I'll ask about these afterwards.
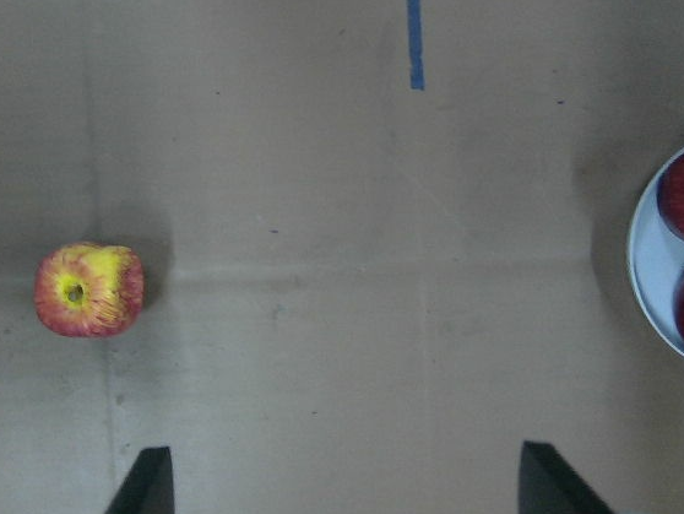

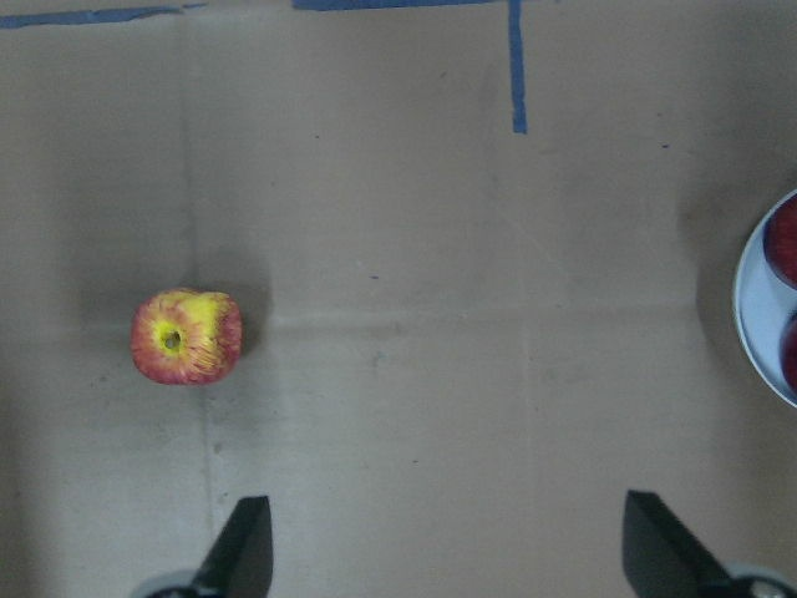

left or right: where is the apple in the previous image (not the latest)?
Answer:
Left.
